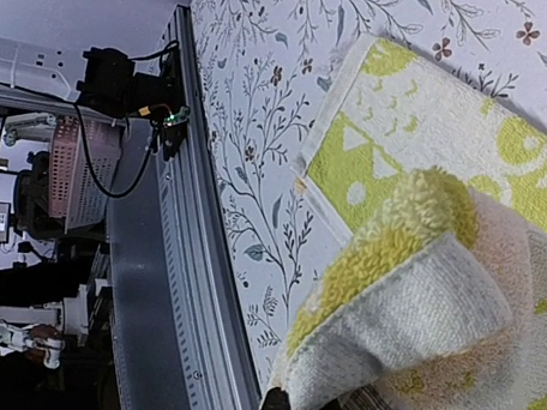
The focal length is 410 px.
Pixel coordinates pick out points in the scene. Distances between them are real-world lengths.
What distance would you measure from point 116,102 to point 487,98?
483 mm

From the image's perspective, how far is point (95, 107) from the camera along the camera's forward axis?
526mm

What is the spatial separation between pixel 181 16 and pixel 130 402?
2.390ft

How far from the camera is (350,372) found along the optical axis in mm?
80

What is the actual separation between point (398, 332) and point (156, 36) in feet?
2.603

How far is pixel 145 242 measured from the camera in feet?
2.126

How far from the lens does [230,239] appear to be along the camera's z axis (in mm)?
397

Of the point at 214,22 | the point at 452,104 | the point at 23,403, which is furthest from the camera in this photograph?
the point at 23,403

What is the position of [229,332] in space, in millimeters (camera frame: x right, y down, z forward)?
(-44, 126, 391)

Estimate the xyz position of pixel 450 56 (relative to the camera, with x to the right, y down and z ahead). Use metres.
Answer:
(0.099, -0.083, 0.204)

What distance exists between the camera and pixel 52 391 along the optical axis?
0.969m

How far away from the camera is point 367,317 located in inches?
3.18

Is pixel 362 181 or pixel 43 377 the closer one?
pixel 362 181

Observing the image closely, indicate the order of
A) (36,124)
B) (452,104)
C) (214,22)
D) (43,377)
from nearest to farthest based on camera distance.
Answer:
(452,104) < (214,22) < (43,377) < (36,124)

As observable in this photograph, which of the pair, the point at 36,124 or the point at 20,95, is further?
the point at 36,124

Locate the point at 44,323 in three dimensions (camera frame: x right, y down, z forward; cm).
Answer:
(-64.3, 33.1, 99.6)

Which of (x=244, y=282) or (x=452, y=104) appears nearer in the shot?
(x=452, y=104)

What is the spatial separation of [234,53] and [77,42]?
0.443 meters

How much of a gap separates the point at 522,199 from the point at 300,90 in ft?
0.686

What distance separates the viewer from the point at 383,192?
234mm

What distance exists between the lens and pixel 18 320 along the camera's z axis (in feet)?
3.149

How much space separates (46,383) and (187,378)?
82.9 cm

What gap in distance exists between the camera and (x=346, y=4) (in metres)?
0.285
